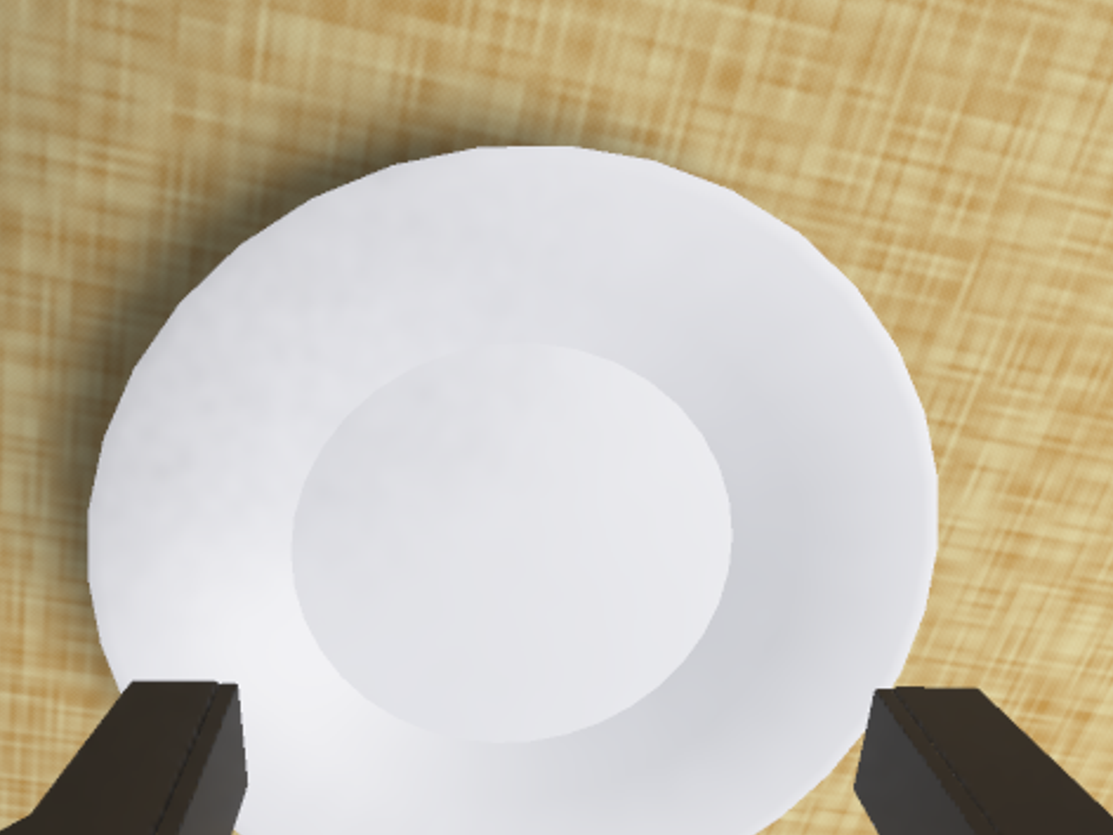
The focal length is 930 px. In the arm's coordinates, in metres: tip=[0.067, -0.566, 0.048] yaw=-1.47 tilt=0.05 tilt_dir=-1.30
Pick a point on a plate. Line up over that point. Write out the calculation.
Plate: at (519, 524)
Spot straight below the gripper: (488, 441)
Offset right in the image ≈ 0.007 m
Offset up in the image ≈ -0.018 m
Image right, in the arm's axes = (cos(yaw), sin(yaw)) = (cos(-1.47), sin(-1.47)) = (0.101, -0.995)
Image up, in the arm's axes = (-sin(yaw), cos(yaw)) = (0.995, 0.101)
Move = offset right × image right + offset up × image up = 0.007 × (0.101, -0.995) + (-0.018) × (0.995, 0.101) = (-0.017, -0.009) m
New position = tip + move = (0.067, -0.566) + (-0.017, -0.009) = (0.050, -0.575) m
Length of the move = √((-0.017)² + (-0.009)²) = 0.019 m
Lined up before the move (within 0.02 m)? 0.019 < 0.02, so yes
